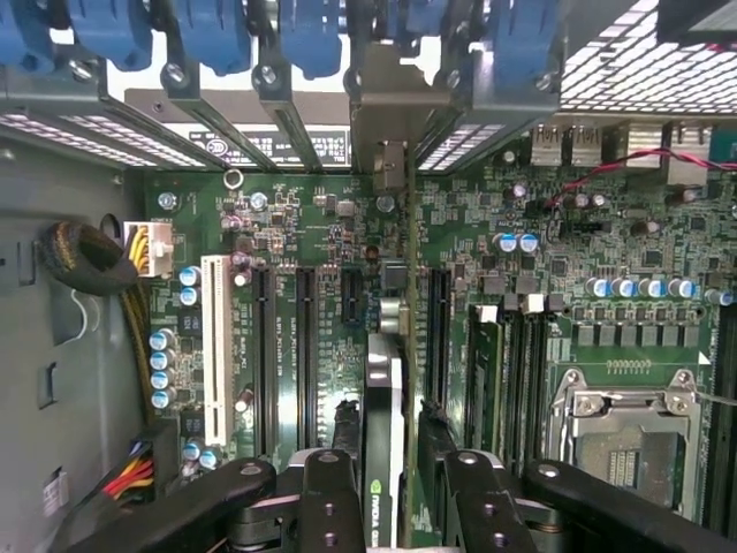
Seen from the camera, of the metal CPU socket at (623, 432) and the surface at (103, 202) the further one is the metal CPU socket at (623, 432).
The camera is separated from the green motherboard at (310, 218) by 8.3 in.
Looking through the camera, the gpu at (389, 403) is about 5.4 in away.
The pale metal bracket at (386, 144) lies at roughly 5.5 in from the camera.
